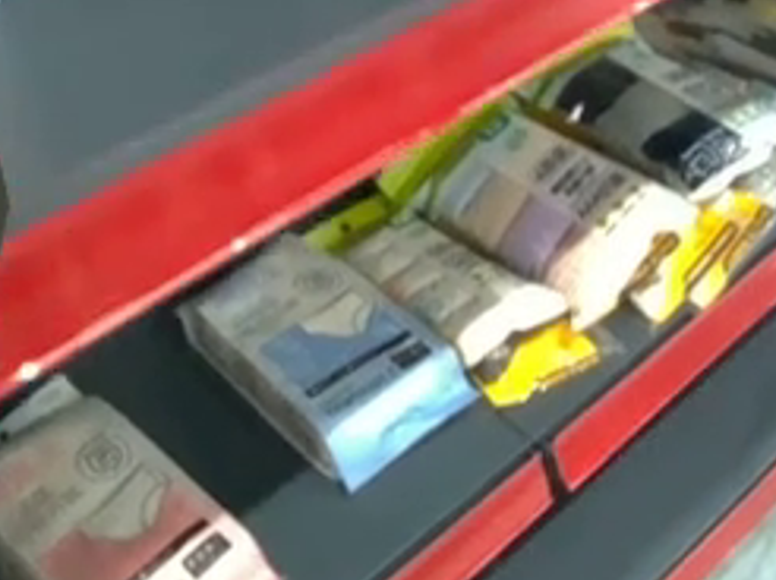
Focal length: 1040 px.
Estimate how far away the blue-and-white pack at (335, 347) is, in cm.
78.3
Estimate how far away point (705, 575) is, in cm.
114.4
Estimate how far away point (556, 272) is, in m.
0.804
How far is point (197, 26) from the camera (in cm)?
36.9
